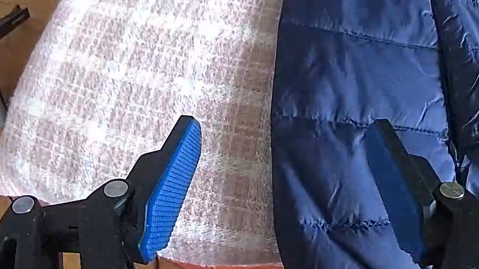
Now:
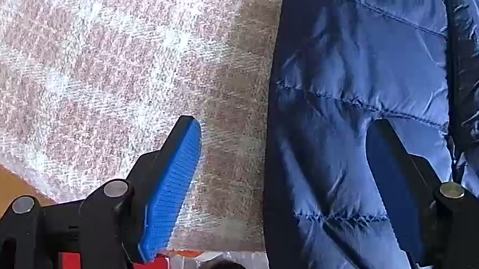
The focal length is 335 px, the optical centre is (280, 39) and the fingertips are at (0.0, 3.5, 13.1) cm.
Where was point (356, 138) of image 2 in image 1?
[350, 152]
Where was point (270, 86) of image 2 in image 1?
[271, 117]
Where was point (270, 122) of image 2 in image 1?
[273, 146]
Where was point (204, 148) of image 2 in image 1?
[222, 173]
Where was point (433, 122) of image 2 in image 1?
[431, 130]
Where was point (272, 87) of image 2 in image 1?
[273, 117]
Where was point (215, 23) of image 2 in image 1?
[223, 70]
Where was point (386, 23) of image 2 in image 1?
[373, 47]
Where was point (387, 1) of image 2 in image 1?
[374, 26]
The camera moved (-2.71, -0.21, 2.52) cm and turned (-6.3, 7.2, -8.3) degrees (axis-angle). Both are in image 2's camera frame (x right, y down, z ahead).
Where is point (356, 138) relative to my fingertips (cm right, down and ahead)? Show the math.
Match in image 1: (350, 152)
Lens distortion: small
Without the rotation = (350, 152) rotated by (6.3, -7.2, 8.3) degrees = (292, 116)
Shift in x = 292 - 356 = -64 px
Pixels from centre = 292 - 280 = 12 px
Depth = (focal length * move right - pixels from centre * move ahead) / shift = (335 * (-2.71) - 12 * 2.52) / (-64) = (-907.85 - 30.24) / (-64) = -938.09 / (-64) = 14.7 cm
Right of the camera ≈ 3.5 cm
Down from the camera ≈ 4.6 cm
From the fingertips = (right, down, depth) - fingertips = (3.5, 4.6, 14.7) - (0.0, 3.5, 13.1) = (3.5, 1.1, 1.6) cm
Would closing now pinch that exact spot? maybe
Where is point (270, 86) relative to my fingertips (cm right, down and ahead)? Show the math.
Match in image 1: (271, 117)
Lens distortion: small
Without the rotation = (271, 117) rotated by (6.3, -7.2, 8.3) degrees = (221, 75)
Shift in x = 221 - 270 = -49 px
Pixels from centre = 221 - 280 = -59 px
Depth = (focal length * move right - pixels from centre * move ahead) / shift = (335 * (-2.71) - (-59) * 2.52) / (-49) = (-907.85 - (-148.68)) / (-49) = -759.17 / (-49) = 15.5 cm
Right of the camera = (x - centre x) * depth / focal length = (270 - 280) * 15.5 / 335 = -0.5 cm
Down from the camera = (y - centre y) * depth / focal length = (86 - 39) * 15.5 / 335 = 2.2 cm
From the fingertips = (right, down, depth) - fingertips = (-0.5, 2.2, 15.5) - (0.0, 3.5, 13.1) = (-0.5, -1.3, 2.4) cm
Would closing now pinch that exact spot? no
